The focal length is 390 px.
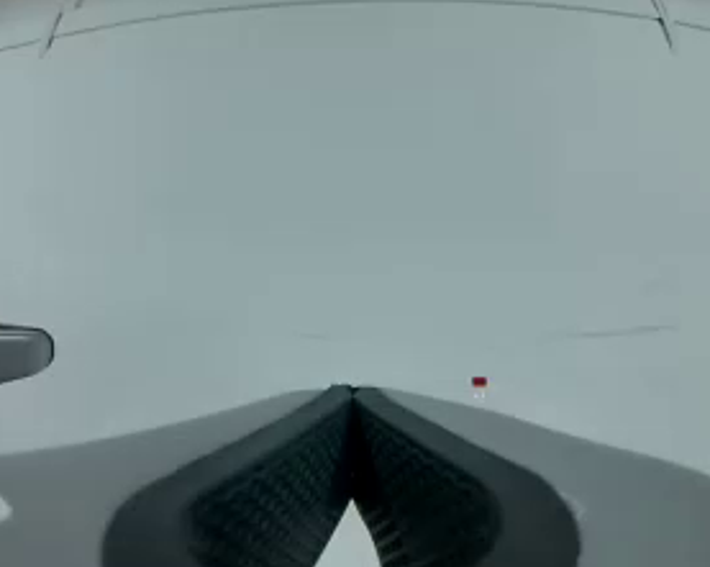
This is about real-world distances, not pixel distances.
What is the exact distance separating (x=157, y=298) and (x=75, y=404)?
40.4 centimetres

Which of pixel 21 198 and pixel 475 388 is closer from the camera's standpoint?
pixel 475 388

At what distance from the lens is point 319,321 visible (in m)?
0.956

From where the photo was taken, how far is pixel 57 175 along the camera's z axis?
3.444 ft

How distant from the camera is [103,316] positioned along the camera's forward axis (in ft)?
3.259

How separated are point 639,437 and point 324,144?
3.730 feet

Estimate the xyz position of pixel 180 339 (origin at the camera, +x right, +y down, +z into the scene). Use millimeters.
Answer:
(-450, 157, 973)

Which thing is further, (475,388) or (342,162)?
(342,162)

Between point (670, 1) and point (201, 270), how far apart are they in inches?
75.14

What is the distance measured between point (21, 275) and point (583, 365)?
64.36 inches

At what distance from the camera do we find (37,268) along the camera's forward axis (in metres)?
1.021

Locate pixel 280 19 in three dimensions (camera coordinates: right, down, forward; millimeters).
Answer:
(-246, -844, 1051)

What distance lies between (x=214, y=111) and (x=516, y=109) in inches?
35.11

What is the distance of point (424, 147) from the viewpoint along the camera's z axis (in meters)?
0.981

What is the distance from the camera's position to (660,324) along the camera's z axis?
887mm

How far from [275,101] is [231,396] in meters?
0.814

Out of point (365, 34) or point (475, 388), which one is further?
point (365, 34)

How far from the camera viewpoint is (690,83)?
37.10 inches

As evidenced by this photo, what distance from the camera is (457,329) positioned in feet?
3.054

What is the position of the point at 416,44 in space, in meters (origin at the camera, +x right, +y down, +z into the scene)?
(0.190, -0.712, 1.014)

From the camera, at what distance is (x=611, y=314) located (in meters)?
0.903
